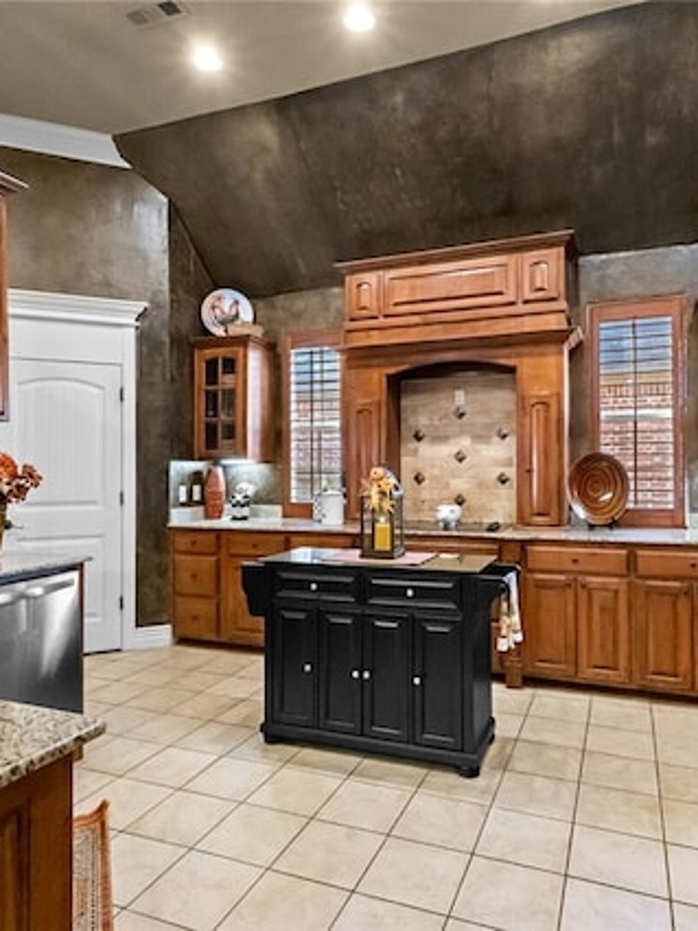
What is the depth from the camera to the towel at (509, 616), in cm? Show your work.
Edge pixels: (510, 571), (509, 651)
Physical size across the view ≈ 36.9 cm
Apparent size = √((510 − 509)² + (651 − 571)²) = 80 px
Focal length ≈ 650 px
Distance = focal length × physical size ÷ apparent size = 650 × 36.9 ÷ 80 = 299.8 cm
